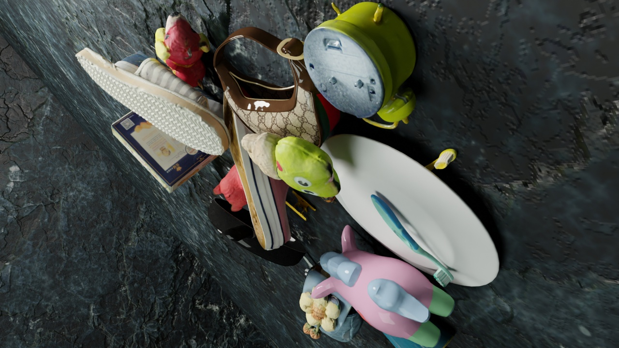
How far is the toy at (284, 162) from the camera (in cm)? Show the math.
Opposite edges: (242, 138), (340, 187)
Physical size across the view ≈ 11.6 cm
Apparent size = √((340 − 242)² + (187 − 138)²) = 110 px
Focal length ≈ 440 px
Distance from the camera = focal length × physical size ÷ apparent size = 440 × 11.6 ÷ 110 = 46.4 cm
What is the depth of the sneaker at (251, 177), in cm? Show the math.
Opposite edges: (226, 100), (271, 249)
Physical size across the view ≈ 21.8 cm
Apparent size = √((271 − 226)² + (249 − 100)²) = 156 px
Distance from the camera = focal length × physical size ÷ apparent size = 440 × 21.8 ÷ 156 = 61.5 cm
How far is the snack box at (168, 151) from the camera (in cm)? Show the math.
Opposite edges: (131, 111), (193, 175)
Physical size across the view ≈ 15.4 cm
Apparent size = √((193 − 131)² + (175 − 111)²) = 89 px
Distance from the camera = focal length × physical size ÷ apparent size = 440 × 15.4 ÷ 89 = 76.1 cm
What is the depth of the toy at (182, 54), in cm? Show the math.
Opposite edges: (156, 30), (205, 74)
Physical size across the view ≈ 9.2 cm
Apparent size = √((205 − 156)² + (74 − 30)²) = 66 px
Distance from the camera = focal length × physical size ÷ apparent size = 440 × 9.2 ÷ 66 = 61.3 cm
